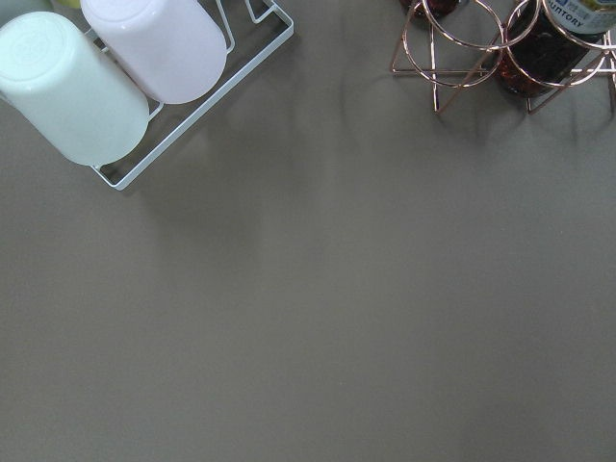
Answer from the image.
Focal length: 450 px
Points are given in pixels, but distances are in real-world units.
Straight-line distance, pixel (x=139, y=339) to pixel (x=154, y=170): 151 mm.
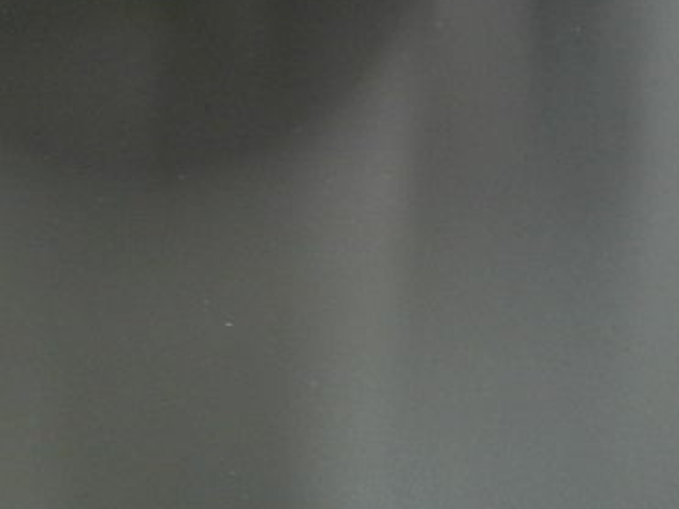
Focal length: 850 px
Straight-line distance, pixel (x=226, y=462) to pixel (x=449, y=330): 91 mm.
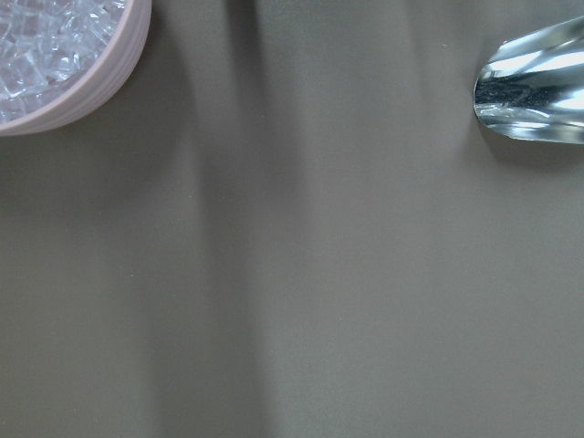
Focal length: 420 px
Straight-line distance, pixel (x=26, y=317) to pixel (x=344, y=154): 278 mm.
